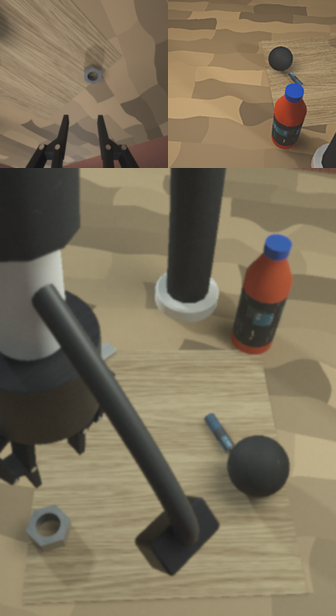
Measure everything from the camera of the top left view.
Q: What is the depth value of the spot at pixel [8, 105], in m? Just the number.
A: 0.327
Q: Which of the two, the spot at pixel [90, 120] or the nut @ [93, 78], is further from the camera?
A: spot at pixel [90, 120]
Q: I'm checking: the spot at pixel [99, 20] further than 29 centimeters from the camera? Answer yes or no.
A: no
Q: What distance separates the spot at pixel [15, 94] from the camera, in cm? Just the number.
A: 29.9
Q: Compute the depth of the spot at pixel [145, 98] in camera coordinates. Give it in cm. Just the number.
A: 31.6
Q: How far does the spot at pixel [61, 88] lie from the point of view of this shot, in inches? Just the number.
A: 11.3
